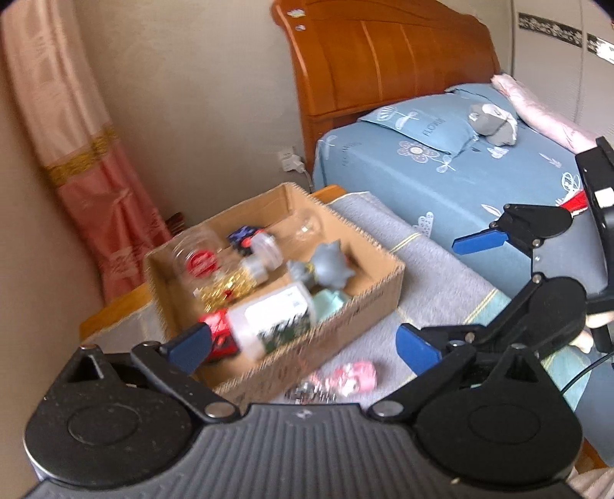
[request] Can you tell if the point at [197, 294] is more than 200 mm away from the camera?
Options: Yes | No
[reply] Yes
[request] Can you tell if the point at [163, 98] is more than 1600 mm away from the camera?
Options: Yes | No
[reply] No
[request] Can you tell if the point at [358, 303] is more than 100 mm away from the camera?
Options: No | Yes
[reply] Yes
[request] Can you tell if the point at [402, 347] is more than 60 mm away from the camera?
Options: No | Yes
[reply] Yes
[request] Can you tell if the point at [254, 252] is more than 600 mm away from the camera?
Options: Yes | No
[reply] No
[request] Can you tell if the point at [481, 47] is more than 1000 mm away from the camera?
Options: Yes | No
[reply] Yes
